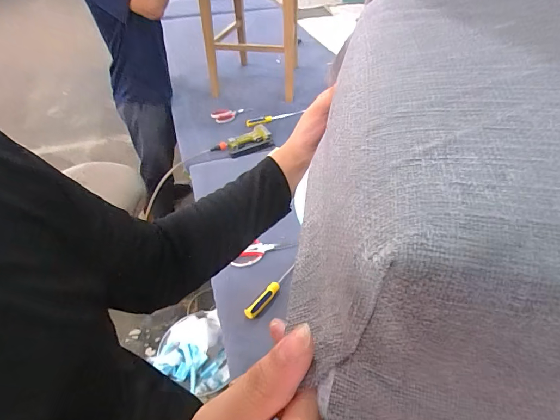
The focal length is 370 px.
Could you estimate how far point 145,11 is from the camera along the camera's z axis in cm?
140.7

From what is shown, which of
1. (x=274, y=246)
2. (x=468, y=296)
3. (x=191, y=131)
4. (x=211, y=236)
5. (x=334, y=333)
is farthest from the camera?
(x=191, y=131)

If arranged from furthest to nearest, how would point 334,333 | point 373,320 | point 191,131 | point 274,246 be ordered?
point 191,131, point 274,246, point 334,333, point 373,320

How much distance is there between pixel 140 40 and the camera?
5.577ft

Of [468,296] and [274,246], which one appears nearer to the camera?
[468,296]

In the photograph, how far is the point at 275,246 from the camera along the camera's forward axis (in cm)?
106.5

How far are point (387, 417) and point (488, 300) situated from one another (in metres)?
0.073

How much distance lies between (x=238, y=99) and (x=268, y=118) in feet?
0.945

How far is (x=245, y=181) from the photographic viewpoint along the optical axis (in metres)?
0.538

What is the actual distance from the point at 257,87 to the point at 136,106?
62.5 cm

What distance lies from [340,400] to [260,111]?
167.3 cm

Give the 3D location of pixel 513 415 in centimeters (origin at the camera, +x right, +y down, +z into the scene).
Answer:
(8.8, 7.8, 14.0)

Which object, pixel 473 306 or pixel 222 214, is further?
pixel 222 214

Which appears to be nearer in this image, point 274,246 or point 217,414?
point 217,414

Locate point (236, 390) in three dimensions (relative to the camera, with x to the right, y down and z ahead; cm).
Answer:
(-2.1, 8.5, 17.3)

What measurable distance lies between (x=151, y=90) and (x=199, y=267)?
1533 millimetres

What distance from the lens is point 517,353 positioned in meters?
0.116

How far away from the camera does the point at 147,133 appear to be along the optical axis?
75.27 inches

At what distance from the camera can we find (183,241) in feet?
1.671

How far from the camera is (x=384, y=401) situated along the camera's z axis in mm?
148

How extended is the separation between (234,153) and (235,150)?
1.4cm

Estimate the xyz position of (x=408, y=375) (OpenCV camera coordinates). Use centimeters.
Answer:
(5.0, 6.4, 14.3)

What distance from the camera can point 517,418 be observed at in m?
0.140
